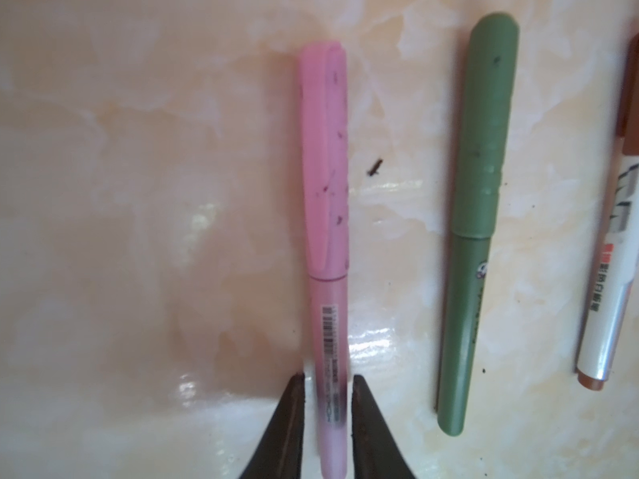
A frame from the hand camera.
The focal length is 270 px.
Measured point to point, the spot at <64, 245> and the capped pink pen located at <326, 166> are 2.8 in apart.
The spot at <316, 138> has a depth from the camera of 2.7 in.
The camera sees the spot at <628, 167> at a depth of 3.8 in.
